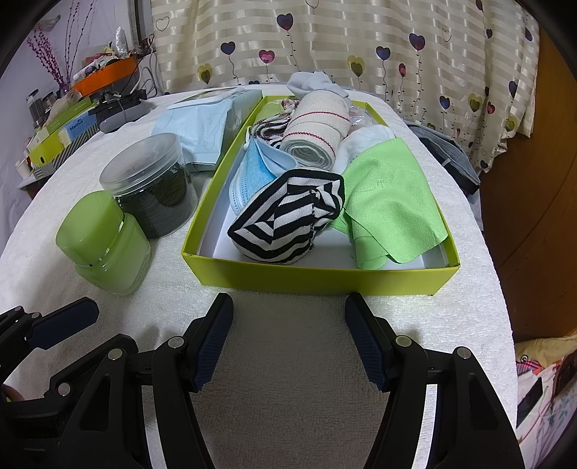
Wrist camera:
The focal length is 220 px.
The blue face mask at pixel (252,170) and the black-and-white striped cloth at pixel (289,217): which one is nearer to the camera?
black-and-white striped cloth
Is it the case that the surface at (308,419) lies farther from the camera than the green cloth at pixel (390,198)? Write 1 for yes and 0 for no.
0
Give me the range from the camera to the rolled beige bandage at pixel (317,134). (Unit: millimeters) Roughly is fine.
144
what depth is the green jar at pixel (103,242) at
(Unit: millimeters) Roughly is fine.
93
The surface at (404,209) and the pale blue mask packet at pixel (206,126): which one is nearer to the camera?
surface at (404,209)
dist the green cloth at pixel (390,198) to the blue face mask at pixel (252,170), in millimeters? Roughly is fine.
94
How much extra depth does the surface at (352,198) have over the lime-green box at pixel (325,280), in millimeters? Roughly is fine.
23
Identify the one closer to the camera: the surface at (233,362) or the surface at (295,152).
surface at (233,362)
